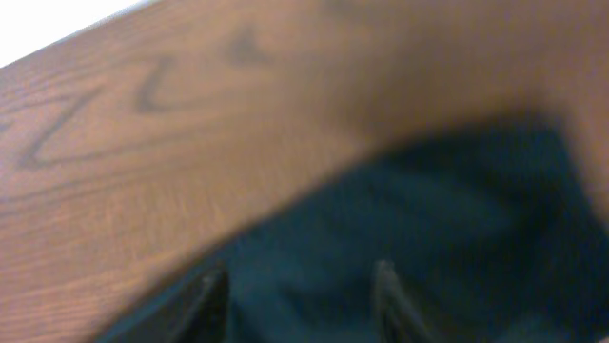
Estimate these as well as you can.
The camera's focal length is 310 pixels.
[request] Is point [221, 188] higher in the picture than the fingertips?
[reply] yes
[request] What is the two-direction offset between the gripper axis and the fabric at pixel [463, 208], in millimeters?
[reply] 96 millimeters to the right and 26 millimeters down
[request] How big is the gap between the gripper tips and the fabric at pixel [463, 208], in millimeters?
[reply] 132 millimeters
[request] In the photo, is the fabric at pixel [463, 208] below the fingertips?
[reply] no
